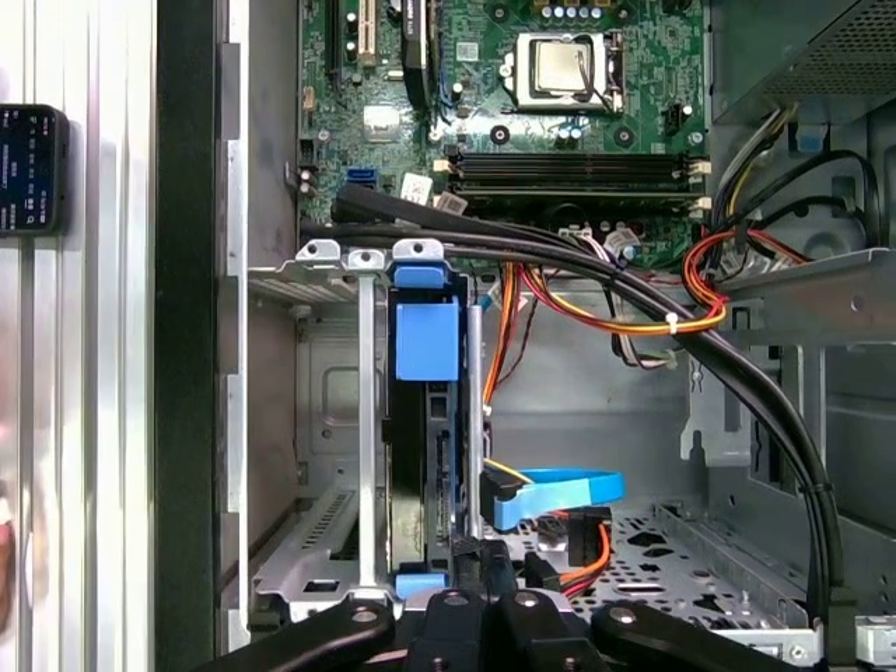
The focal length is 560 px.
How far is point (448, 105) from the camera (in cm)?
32.0
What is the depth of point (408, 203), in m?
0.258
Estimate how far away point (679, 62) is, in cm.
33.3
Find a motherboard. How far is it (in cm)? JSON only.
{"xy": [539, 112], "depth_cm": 33.0}
